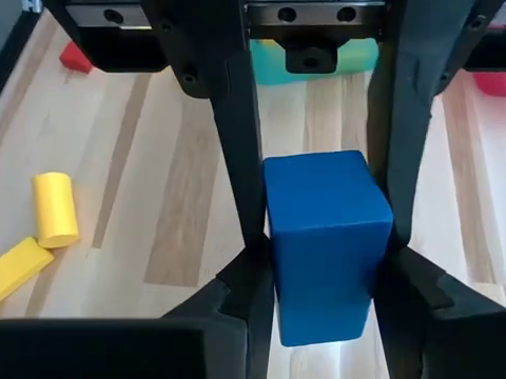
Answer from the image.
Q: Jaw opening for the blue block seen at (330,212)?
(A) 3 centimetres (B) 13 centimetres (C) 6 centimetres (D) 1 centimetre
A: A
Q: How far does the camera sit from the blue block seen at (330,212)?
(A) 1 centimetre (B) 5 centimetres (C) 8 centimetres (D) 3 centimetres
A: C
